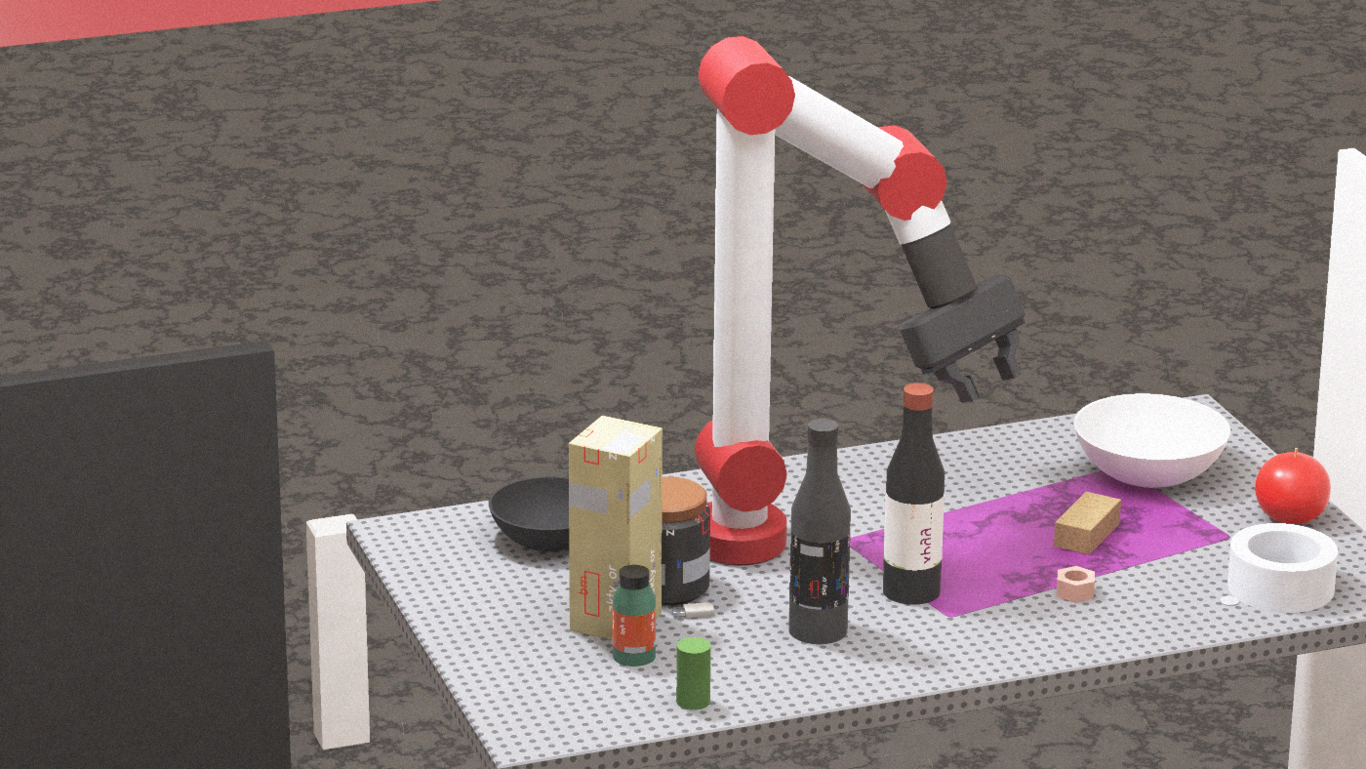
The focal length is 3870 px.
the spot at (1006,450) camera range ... 4.34 m
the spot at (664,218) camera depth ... 7.42 m
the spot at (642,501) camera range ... 3.88 m
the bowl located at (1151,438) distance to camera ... 4.33 m
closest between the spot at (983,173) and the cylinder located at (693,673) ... the cylinder located at (693,673)
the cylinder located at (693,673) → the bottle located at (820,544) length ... 0.20 m
